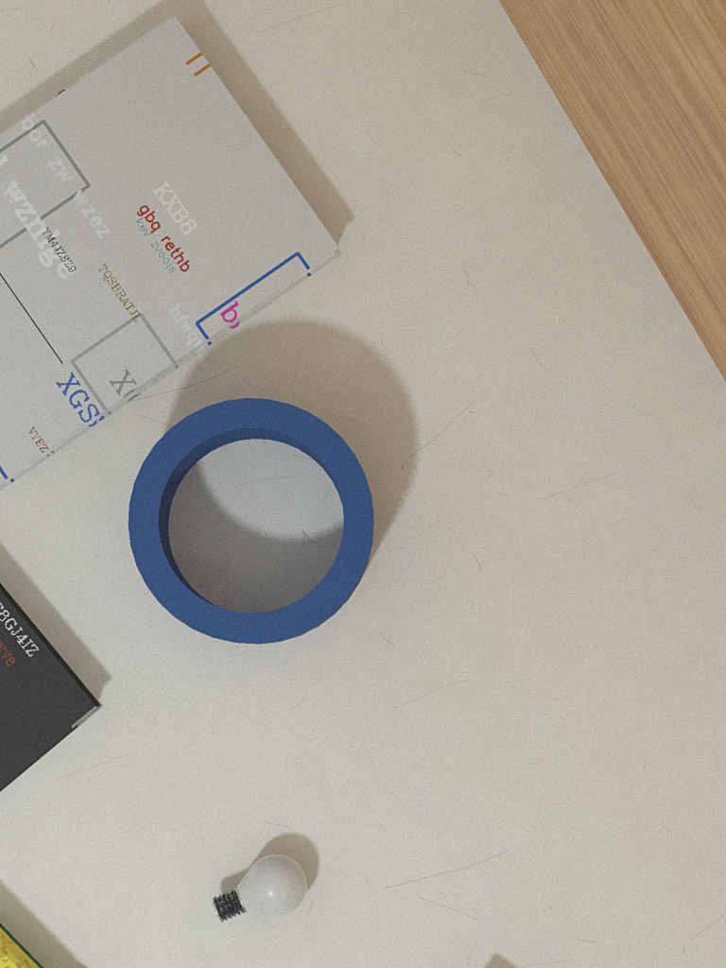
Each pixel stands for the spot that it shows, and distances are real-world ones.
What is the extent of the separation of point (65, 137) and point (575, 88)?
0.713ft

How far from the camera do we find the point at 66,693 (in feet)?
3.208

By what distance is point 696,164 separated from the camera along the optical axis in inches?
33.43

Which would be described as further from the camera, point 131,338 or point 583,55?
point 131,338

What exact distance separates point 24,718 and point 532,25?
0.361m

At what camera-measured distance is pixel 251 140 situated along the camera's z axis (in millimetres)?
996

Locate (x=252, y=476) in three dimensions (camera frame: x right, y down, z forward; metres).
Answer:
(-0.047, -0.003, 1.005)

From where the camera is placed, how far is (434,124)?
1016 mm

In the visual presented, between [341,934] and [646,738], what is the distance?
154 mm

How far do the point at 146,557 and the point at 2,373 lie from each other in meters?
0.106

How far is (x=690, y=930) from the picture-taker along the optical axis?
0.990m

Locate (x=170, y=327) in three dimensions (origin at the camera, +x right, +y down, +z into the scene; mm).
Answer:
(-82, -66, 990)

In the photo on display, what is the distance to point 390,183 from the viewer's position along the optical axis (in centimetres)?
101.4

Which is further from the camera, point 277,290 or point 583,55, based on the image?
point 277,290

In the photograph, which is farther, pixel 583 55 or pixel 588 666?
pixel 588 666

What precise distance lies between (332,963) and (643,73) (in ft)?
1.301

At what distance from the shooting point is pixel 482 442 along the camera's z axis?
1.006 m

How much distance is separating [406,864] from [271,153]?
1.011 feet

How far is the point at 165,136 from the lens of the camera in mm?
997

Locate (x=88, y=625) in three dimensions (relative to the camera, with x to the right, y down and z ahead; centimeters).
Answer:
(-11.8, 6.1, 100.0)

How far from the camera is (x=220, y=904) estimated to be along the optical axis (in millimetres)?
975
